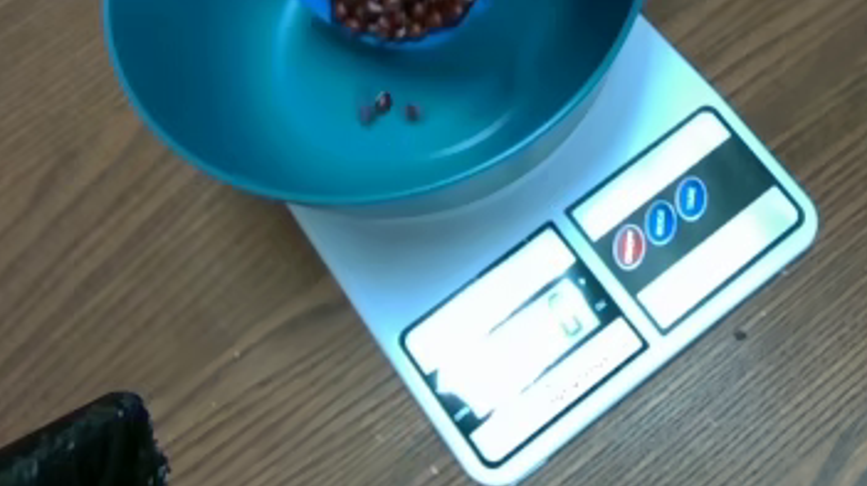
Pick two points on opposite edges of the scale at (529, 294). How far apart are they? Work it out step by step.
Real span ~ 15.1 cm
Edges: (388, 356), (736, 116)
Span in the image = sqrt((736 - 388)**2 + (356 - 116)**2) = 423 px
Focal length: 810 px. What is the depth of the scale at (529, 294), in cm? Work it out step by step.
Distance from the camera = focal length * real span / span in the image = 810 * 15.1 / 423 = 28.9 cm
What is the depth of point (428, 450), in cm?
28.2
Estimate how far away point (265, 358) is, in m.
0.299
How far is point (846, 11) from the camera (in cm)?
33.3
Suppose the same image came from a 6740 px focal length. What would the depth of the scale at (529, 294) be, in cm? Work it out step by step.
Distance from the camera = focal length * real span / span in the image = 6740 * 15.1 / 423 = 240.6 cm
